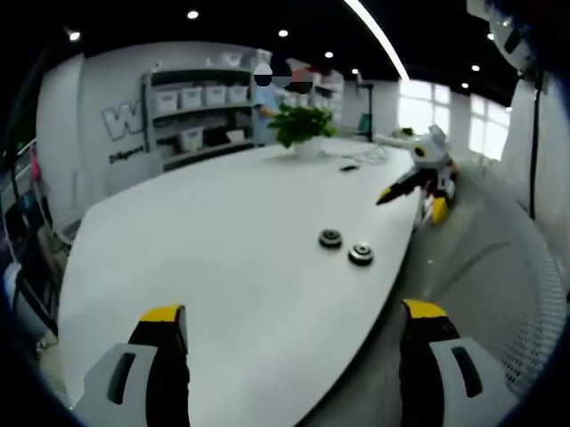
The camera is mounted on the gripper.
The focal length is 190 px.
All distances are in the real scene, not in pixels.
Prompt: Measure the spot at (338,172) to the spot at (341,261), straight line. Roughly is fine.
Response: 54 centimeters.

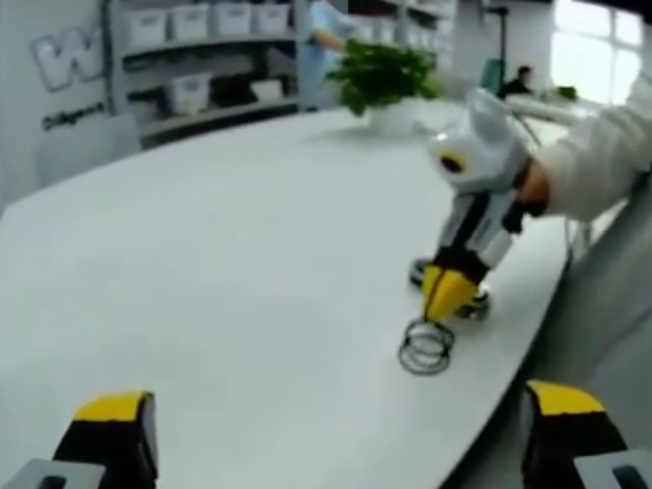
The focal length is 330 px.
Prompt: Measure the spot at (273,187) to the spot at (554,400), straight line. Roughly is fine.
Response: 59 centimeters.

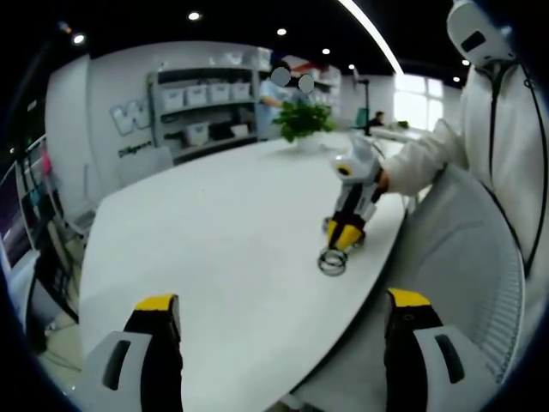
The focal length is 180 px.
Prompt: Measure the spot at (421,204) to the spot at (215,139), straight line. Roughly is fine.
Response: 249 centimeters.

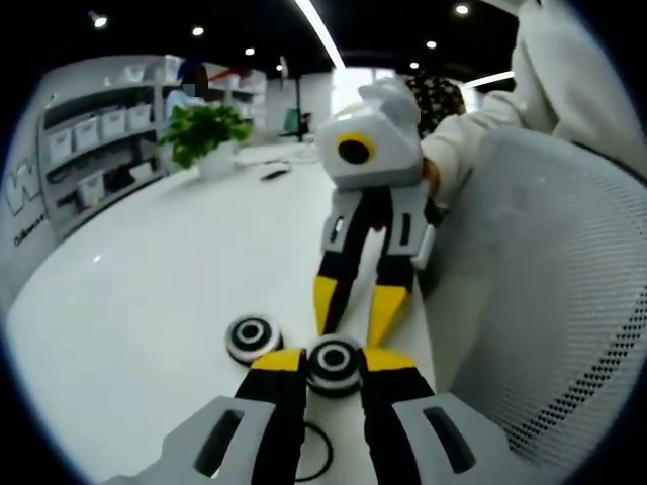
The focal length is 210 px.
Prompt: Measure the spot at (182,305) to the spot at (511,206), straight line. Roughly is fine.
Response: 32 centimeters.

